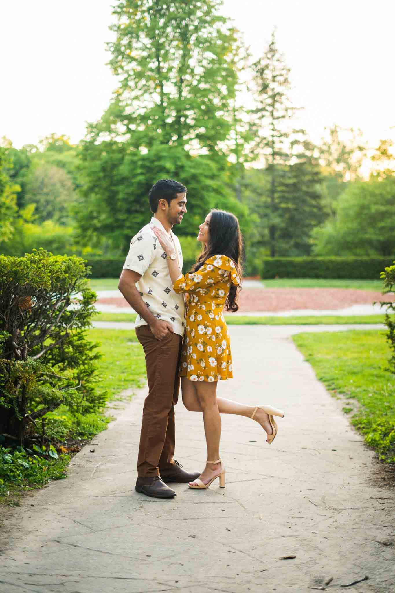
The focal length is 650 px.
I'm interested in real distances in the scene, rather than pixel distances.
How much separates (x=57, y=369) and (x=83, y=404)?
53 cm

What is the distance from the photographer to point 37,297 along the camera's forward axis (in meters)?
5.19

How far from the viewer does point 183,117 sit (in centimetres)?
2739

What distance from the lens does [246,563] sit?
3.26 metres

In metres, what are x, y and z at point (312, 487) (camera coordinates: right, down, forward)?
(0.81, 1.34, 4.55)

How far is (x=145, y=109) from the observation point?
91.0ft

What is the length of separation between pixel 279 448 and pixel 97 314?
202 cm

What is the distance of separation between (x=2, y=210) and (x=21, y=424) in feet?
86.4

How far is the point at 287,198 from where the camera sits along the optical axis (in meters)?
59.9

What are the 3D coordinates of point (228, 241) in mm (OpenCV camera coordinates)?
(218, -388, 4543)

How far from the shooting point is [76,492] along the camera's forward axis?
4379 millimetres

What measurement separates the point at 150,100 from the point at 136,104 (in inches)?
25.5

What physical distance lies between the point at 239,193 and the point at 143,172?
118ft

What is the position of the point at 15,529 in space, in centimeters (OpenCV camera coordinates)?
(-103, 132, 366)

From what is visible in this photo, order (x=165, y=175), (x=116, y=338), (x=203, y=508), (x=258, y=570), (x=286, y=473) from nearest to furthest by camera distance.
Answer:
(x=258, y=570)
(x=203, y=508)
(x=286, y=473)
(x=116, y=338)
(x=165, y=175)

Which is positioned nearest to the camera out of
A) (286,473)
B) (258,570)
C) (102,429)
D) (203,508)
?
(258,570)

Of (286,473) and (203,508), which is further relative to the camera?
(286,473)

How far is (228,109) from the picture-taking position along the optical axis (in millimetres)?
28281

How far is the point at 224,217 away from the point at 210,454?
166 cm

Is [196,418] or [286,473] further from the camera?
[196,418]

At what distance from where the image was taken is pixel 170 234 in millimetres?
4562

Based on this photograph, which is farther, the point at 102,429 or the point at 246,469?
the point at 102,429

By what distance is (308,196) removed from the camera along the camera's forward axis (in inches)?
2384
